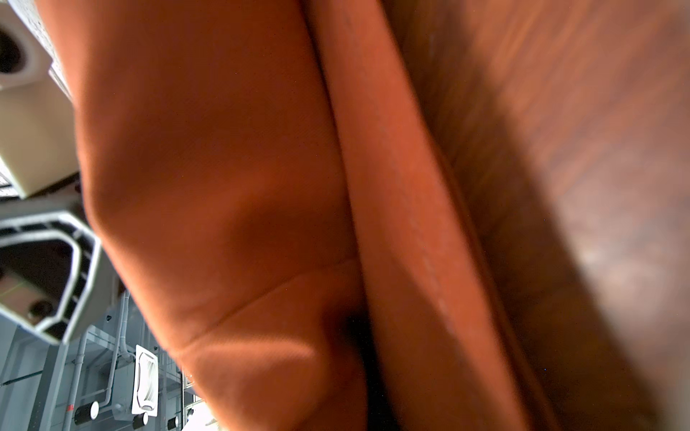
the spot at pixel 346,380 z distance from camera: 6.8 cm.
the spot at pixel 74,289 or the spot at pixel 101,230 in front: The spot at pixel 101,230.
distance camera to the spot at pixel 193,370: 7.1 cm.
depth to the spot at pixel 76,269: 13.1 cm.
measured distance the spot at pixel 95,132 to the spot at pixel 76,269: 12.0 cm.
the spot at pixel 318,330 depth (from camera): 6.8 cm.
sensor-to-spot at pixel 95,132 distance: 5.8 cm.
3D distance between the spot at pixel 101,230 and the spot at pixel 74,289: 11.5 cm.
